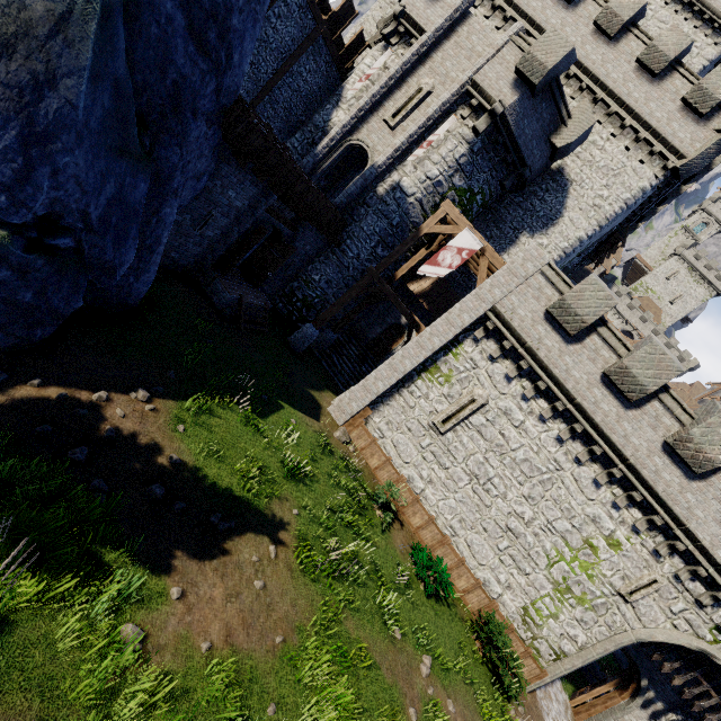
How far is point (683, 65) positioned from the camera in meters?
17.6

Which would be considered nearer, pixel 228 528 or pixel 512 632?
pixel 228 528

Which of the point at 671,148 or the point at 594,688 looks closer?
the point at 594,688

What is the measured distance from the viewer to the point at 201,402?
9375 mm

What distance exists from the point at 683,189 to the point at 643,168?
679cm

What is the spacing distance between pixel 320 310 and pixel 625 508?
16.1m

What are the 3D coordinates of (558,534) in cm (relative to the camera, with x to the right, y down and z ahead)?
(767, 675, 1398)

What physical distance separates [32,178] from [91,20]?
8.07 feet

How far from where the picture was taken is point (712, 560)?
12.2m

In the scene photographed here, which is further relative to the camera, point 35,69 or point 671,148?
point 671,148

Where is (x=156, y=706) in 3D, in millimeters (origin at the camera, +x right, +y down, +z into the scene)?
(-2889, 4895, 5094)

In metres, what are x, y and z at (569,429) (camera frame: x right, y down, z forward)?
(7.97, 2.64, 13.74)

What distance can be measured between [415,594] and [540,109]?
2083 cm

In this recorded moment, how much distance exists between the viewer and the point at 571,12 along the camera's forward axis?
18922 mm

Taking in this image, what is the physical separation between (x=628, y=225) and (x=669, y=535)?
823 inches

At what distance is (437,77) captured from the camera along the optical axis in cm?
1730

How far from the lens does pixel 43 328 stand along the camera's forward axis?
6.85 meters

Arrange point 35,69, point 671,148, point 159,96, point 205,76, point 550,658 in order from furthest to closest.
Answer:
point 671,148
point 550,658
point 205,76
point 159,96
point 35,69

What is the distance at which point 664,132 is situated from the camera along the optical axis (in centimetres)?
1773

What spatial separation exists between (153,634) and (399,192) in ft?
60.2

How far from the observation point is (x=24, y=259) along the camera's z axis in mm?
5828

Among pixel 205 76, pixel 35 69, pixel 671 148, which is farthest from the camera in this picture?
pixel 671 148

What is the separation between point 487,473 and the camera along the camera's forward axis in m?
14.7
